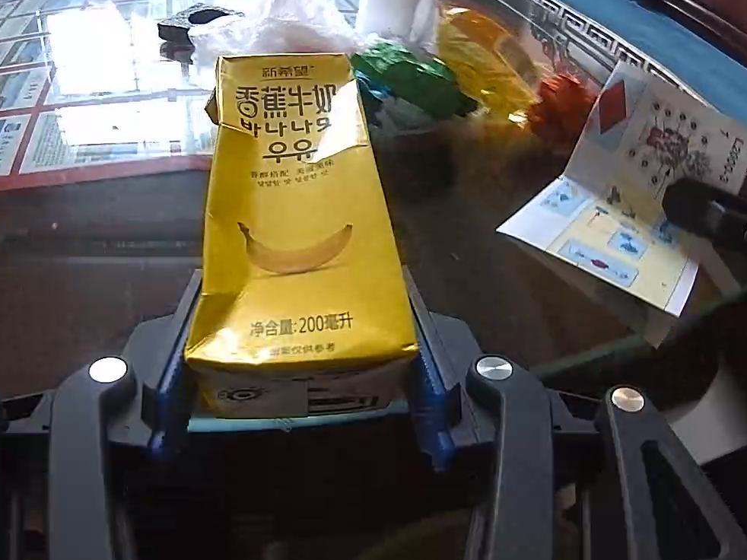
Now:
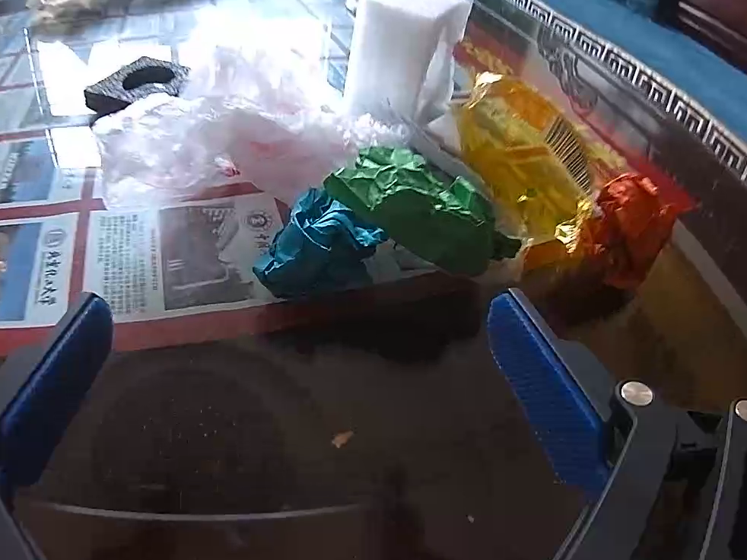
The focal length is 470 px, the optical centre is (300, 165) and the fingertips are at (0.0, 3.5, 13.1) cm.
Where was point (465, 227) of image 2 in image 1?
[440, 86]
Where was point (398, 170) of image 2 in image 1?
[395, 51]
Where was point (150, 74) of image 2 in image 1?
[207, 15]
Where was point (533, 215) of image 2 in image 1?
[493, 106]
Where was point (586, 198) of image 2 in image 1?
[533, 95]
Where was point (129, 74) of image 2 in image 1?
[191, 14]
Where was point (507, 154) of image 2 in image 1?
[475, 69]
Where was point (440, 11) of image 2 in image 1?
out of view
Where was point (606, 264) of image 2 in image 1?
[546, 137]
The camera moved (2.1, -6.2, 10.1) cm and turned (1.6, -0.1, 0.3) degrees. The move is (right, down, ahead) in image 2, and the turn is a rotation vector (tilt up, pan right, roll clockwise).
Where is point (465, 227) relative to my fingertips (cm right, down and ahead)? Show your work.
Same point in image 1: (440, 86)
Lens distortion: too large to triangulate
Estimated depth: about 16.3 cm
Right of the camera: about 6.0 cm
Down from the camera: about 2.3 cm
Offset = (right, down, depth) - fingertips = (6.0, 2.3, 16.3) - (0.0, 3.5, 13.1) = (6.0, -1.2, 3.2) cm
Between the fingers? no
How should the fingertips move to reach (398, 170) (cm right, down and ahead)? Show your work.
Same point in image 1: (395, 51)
Lens distortion: small
With the camera's turn undone = (395, 51) rotated by (-1.6, 0.1, -0.3) degrees = (395, 64)
Disparity in y = 64 - 170 = -106 px
Pixels from centre = 64 - 165 = -101 px
Depth = (focal length * move down - pixels from centre * move ahead) / disparity = (470 * (-6.2) - (-101) * 10.1) / (-106) = (-2914 - (-1020.1)) / (-106) = -1893.9 / (-106) = 17.9 cm
Right of the camera = (x - centre x) * depth / focal length = (398 - 300) * 17.9 / 470 = 3.7 cm
Down from the camera = (y - centre y) * depth / focal length = (170 - 165) * 17.9 / 470 = 0.2 cm
Offset = (right, down, depth) - fingertips = (3.7, 0.2, 17.9) - (0.0, 3.5, 13.1) = (3.7, -3.3, 4.8) cm
Between the fingers? no
